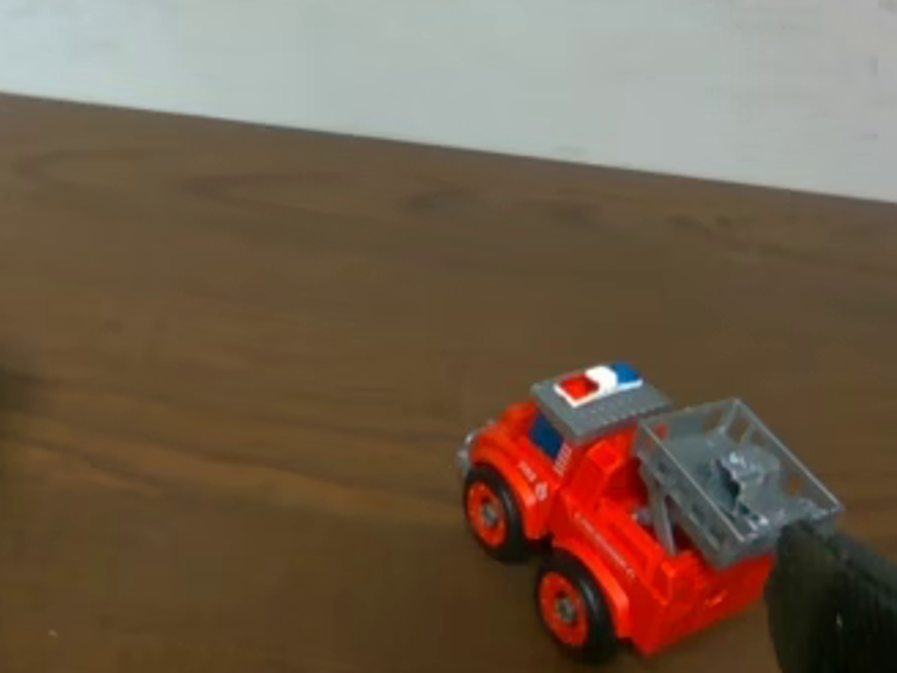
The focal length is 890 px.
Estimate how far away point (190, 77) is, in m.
0.599
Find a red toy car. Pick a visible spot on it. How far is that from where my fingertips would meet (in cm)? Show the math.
Where the fingertips would meet: at (342, 582), depth ≈ 9.5 cm
Red toy car: at (660, 491), depth ≈ 25.0 cm
Ahead = object depth − fingertip depth = 25.0 − 9.5 = 15.5 cm
Right of the fingertips ≈ 8.9 cm
Down from the fingertips ≈ 3.1 cm
Distance = √(ahead² + right² + down²) = √(15.5² + 8.9² + 3.1²) = 18.1 cm
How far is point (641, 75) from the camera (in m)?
0.565
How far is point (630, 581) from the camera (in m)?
0.255
